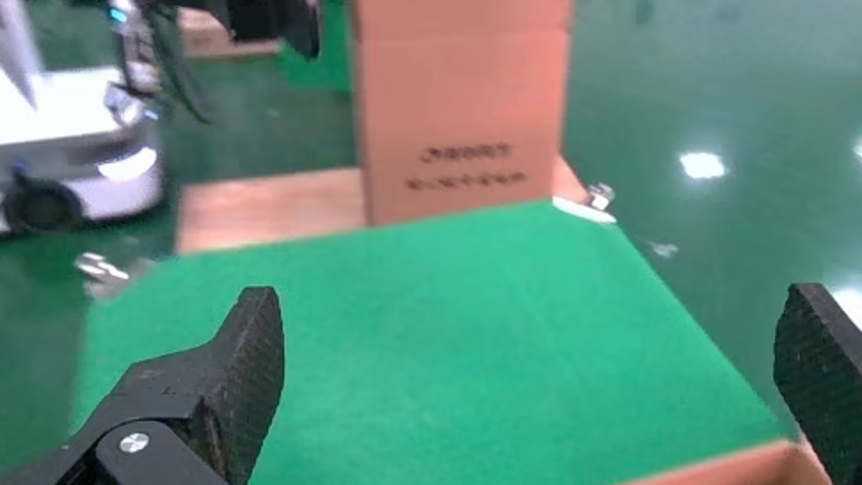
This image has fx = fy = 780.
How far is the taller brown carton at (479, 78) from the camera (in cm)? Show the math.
Actual span ≈ 37.6 cm
Endpoints: (355, 86), (566, 73)
Span in the image = √((566 - 355)² + (86 - 73)²) = 211 px
Distance from the camera = focal length · actual span / span in the image = 780 · 37.6 / 211 = 139.0 cm
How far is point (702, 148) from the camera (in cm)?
220.6
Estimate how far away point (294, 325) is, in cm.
76.5
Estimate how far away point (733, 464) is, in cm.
58.5
